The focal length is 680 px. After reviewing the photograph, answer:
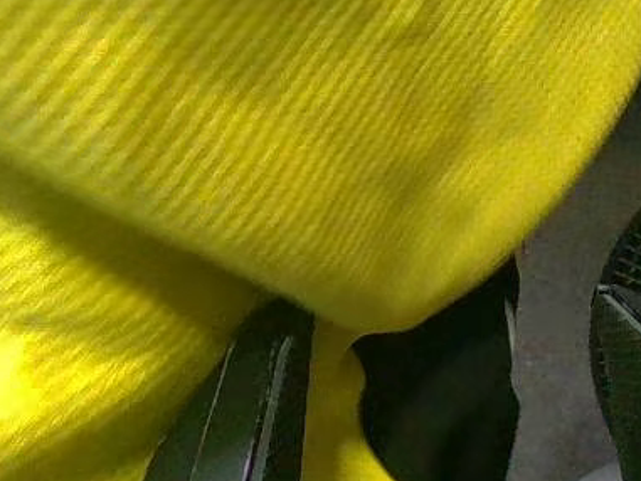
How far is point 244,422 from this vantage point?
0.077m

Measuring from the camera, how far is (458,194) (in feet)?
0.324

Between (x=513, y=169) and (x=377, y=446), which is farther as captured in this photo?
(x=377, y=446)

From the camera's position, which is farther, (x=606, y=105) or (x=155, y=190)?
(x=606, y=105)

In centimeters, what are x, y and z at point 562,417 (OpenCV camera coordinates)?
(28.7, 21.0, 78.3)

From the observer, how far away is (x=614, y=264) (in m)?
0.357

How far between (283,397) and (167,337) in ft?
0.053

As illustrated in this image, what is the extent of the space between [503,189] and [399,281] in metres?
0.024

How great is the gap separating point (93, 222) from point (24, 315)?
13 millimetres

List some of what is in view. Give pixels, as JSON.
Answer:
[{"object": "black garment", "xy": [438, 397]}]

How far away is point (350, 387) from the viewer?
5.98 inches

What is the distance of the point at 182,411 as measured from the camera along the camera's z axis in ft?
0.278

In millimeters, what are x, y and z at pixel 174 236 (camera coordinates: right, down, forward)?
(-16, 0, 75)

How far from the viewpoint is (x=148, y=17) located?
0.203 feet

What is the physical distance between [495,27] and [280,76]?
3.3cm

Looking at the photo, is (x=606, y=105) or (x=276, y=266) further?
(x=606, y=105)

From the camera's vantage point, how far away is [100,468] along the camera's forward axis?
0.281 feet

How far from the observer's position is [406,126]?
8.3cm
